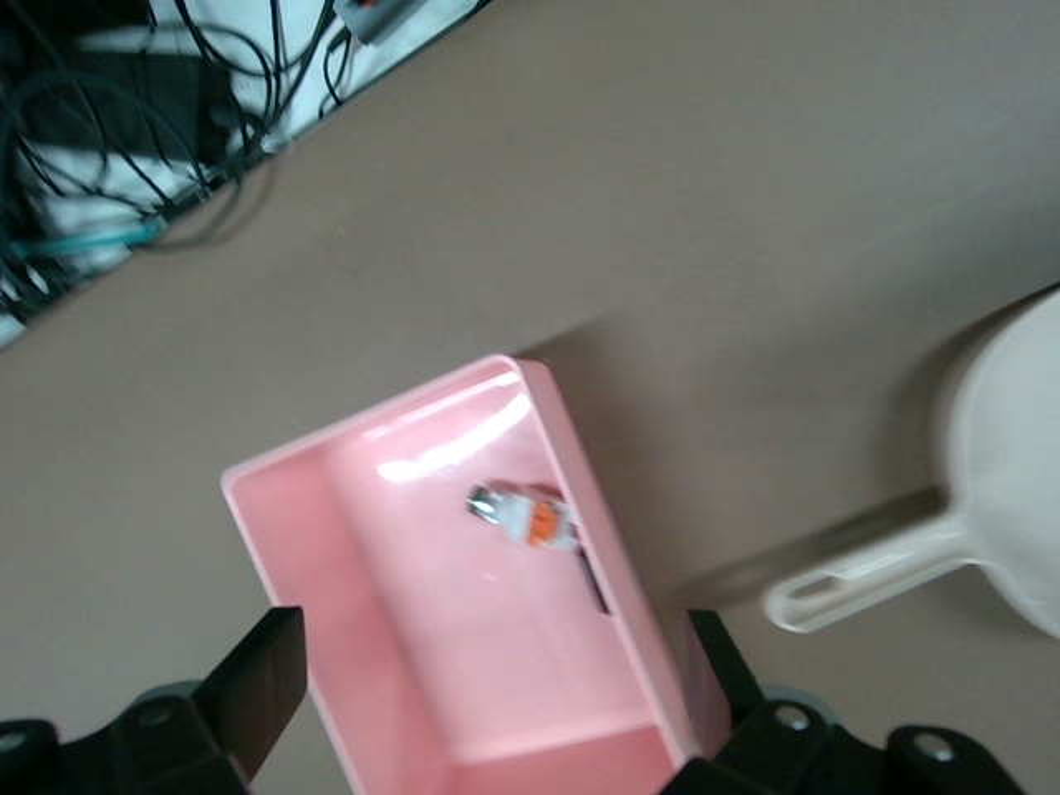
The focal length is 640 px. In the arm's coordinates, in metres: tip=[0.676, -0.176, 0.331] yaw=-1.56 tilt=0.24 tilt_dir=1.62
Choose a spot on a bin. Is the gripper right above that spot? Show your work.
Bin: pixel (398, 580)
Where the gripper would land: (628, 443)
Offset right in the picture ≈ -0.195 m
Offset up in the picture ≈ -0.122 m
Picture right, in the arm's axes = (cos(yaw), sin(yaw)) = (cos(-1.56), sin(-1.56)) = (0.011, -1.000)
Picture up, in the arm's axes = (-sin(yaw), cos(yaw)) = (1.000, 0.011)
Move = offset right × picture right + offset up × picture up = -0.195 × (0.011, -1.000) + (-0.122) × (1.000, 0.011) = (-0.124, 0.194) m
New position = tip + move = (0.676, -0.176) + (-0.124, 0.194) = (0.552, 0.018) m
Length of the move = √((-0.124)² + 0.194²) = 0.230 m
Lined up (within 0.02 m)? 0.230 ≥ 0.02, so no
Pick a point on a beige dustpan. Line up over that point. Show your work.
Beige dustpan: pixel (1011, 481)
Where the gripper would land: (628, 443)
Offset right in the picture ≈ 0.252 m
Offset up in the picture ≈ -0.020 m
Picture right, in the arm's axes = (cos(yaw), sin(yaw)) = (cos(-1.56), sin(-1.56)) = (0.011, -1.000)
Picture up, in the arm's axes = (-sin(yaw), cos(yaw)) = (1.000, 0.011)
Move = offset right × picture right + offset up × picture up = 0.252 × (0.011, -1.000) + (-0.020) × (1.000, 0.011) = (-0.017, -0.252) m
New position = tip + move = (0.676, -0.176) + (-0.017, -0.252) = (0.659, -0.428) m
Length of the move = √((-0.017)² + (-0.252)²) = 0.253 m
Lined up before moving (within 0.02 m)? 0.253 ≥ 0.02, so no
